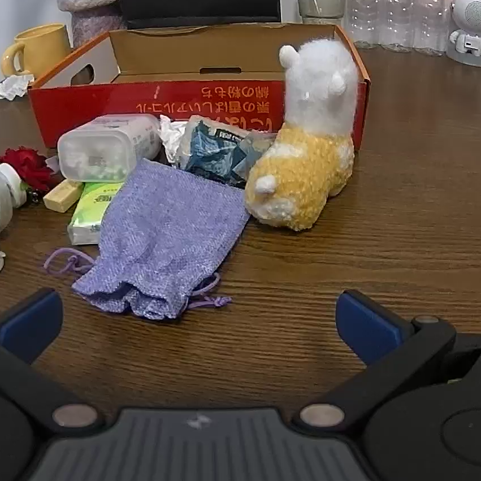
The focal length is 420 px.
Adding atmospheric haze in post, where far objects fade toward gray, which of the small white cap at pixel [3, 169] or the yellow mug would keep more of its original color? the small white cap
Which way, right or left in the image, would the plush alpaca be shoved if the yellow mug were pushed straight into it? right
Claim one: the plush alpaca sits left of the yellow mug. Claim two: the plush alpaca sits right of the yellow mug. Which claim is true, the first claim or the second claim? the second claim
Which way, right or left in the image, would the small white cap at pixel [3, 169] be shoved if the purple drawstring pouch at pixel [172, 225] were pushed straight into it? left
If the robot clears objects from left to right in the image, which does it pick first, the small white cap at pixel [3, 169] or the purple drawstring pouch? the small white cap
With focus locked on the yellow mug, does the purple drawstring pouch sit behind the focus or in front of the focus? in front of the focus
